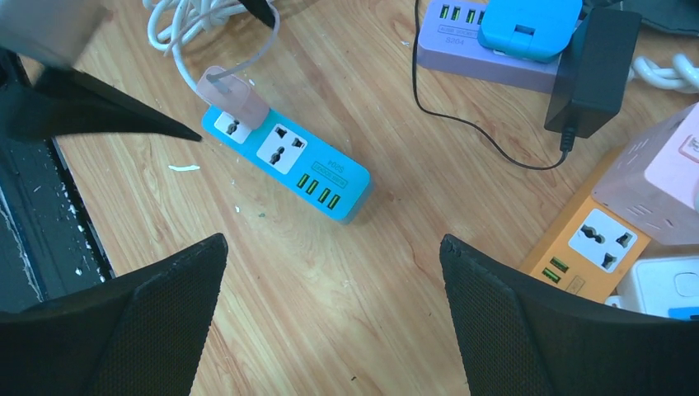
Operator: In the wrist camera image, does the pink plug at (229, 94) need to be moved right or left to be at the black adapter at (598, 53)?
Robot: right
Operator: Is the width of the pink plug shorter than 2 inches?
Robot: Yes.
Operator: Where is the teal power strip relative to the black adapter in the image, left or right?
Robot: left
